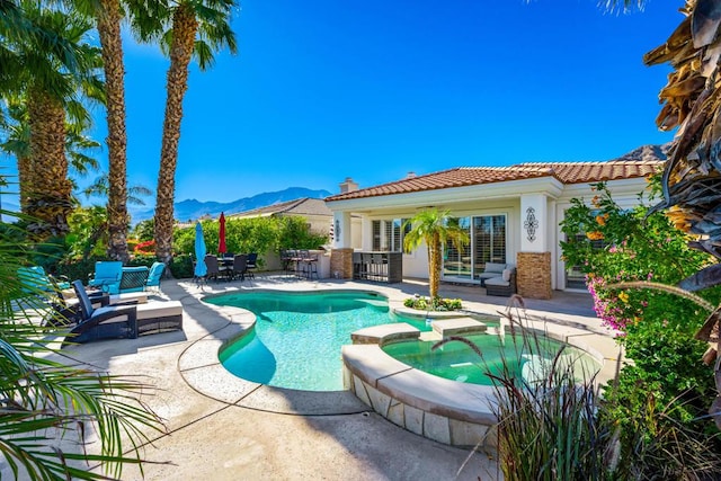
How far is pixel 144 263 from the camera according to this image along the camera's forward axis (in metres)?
15.9

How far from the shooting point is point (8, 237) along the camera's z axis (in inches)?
63.5

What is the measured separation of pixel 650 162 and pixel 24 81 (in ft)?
76.0

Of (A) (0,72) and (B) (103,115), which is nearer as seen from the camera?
(A) (0,72)

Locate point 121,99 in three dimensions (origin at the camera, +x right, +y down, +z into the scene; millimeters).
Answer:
(-10513, -6184, 14453)

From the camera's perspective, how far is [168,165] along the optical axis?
1639 centimetres

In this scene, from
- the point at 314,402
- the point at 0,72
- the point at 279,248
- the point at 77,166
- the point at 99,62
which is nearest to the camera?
the point at 314,402

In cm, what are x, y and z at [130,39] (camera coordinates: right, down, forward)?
(-1126, -980, 1608)

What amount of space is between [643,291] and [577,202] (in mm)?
1005

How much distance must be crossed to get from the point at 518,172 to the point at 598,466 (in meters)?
11.8

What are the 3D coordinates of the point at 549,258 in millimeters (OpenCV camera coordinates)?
(6648, 635, 11594)

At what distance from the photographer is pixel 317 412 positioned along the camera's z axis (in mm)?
4191

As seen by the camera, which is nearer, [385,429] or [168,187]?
[385,429]

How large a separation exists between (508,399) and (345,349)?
376 centimetres

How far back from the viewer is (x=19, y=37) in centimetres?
903

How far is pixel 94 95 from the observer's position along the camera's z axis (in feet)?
50.8

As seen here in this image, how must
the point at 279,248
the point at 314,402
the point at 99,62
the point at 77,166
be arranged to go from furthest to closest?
the point at 77,166, the point at 279,248, the point at 99,62, the point at 314,402

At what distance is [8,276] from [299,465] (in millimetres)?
2850

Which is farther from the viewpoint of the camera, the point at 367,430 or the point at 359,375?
the point at 359,375

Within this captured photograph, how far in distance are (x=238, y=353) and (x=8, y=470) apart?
4227 mm

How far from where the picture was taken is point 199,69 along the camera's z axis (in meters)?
17.2

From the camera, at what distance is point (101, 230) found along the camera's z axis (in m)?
15.8

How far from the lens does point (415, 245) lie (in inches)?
433
